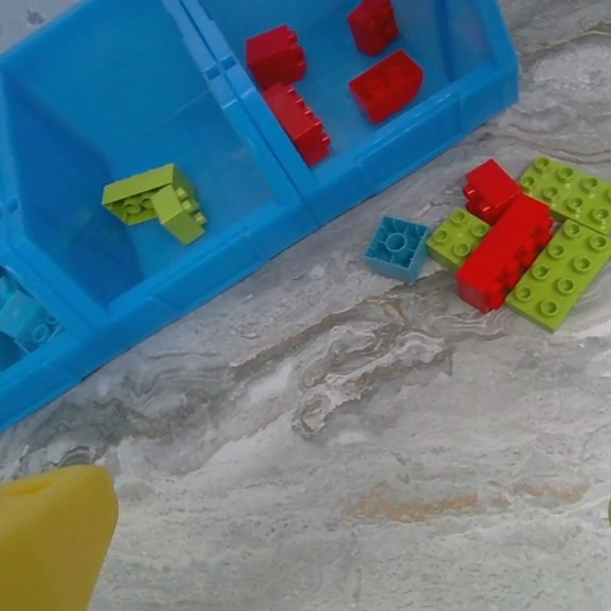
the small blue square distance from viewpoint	12 in
